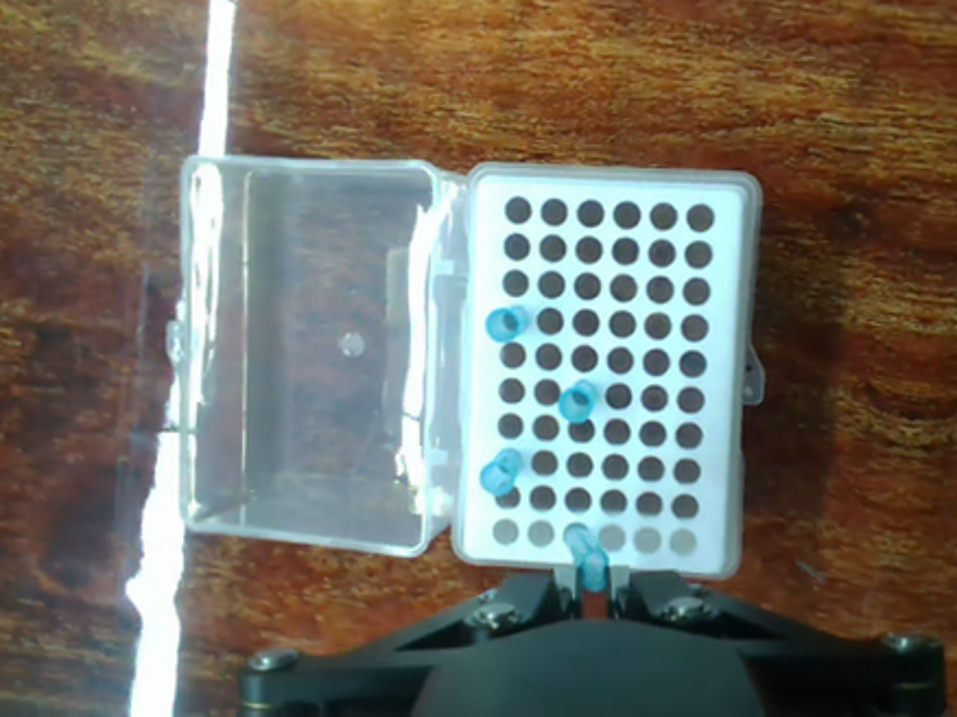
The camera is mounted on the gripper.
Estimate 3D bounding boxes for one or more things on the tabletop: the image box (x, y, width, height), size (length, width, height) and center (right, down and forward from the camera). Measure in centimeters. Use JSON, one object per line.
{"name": "white pipette tip box", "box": [168, 157, 595, 420], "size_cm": [19.7, 13.3, 6.0], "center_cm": [-1.4, 0.4, 32.0]}

